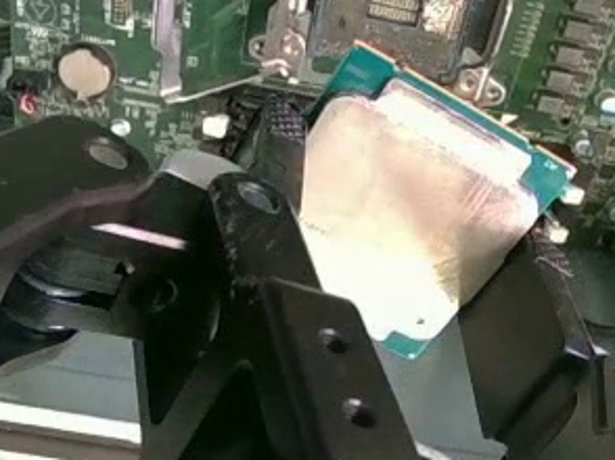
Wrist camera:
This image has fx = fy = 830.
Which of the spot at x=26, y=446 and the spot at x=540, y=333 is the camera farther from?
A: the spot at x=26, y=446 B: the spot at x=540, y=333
A
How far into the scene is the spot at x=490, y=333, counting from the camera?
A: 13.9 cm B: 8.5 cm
A
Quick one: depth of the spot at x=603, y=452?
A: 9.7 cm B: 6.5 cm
A
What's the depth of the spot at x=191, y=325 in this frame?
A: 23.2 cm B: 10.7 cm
B
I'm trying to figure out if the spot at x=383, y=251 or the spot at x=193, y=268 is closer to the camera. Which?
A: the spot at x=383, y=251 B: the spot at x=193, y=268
B
